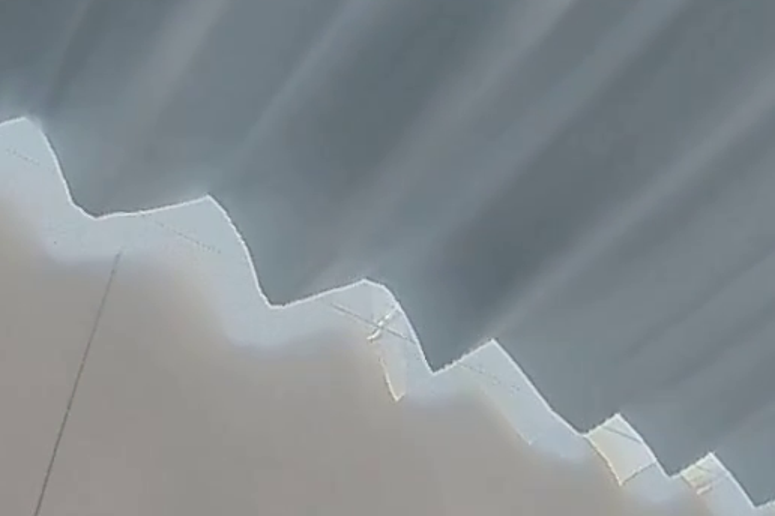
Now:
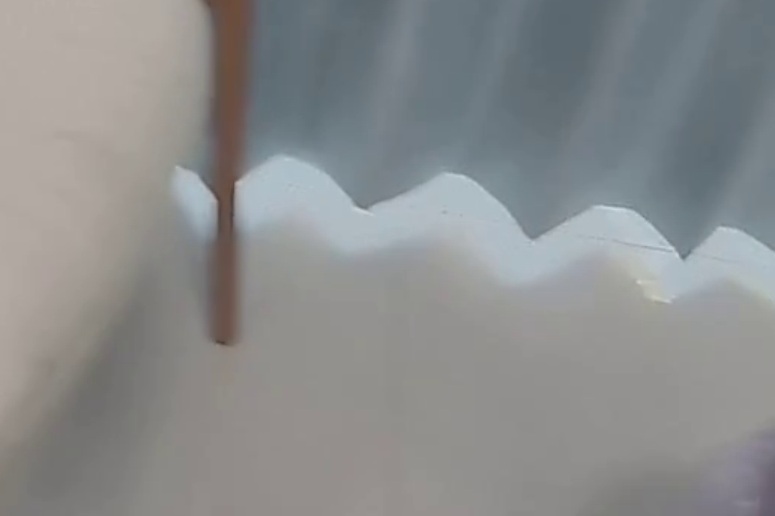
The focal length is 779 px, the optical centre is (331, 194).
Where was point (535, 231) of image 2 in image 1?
[281, 294]
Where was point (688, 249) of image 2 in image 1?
[444, 358]
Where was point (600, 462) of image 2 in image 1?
out of view
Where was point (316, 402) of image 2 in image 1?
out of view
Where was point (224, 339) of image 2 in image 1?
out of view
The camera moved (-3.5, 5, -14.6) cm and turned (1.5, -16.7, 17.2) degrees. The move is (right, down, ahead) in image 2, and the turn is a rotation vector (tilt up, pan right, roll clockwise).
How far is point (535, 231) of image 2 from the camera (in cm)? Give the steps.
Match in image 1: (281, 294)
Lens distortion: small
Without the rotation = (281, 294) rotated by (-1.5, 16.7, -17.2) degrees = (545, 294)
Parallax in y = 294 - 231 = 63 px
Pixels from centre = 294 - 194 = 100 px
Depth = (focal length * move down - pixels from centre * move ahead) / parallax = (779 * 5 - 100 * (-14.6)) / 63 = (3895 - (-1460)) / 63 = 5355 / 63 = 85.0 cm
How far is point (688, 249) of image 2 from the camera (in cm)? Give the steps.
Match in image 1: (444, 358)
Lens distortion: too large to triangulate
Depth ≈ 87.8 cm
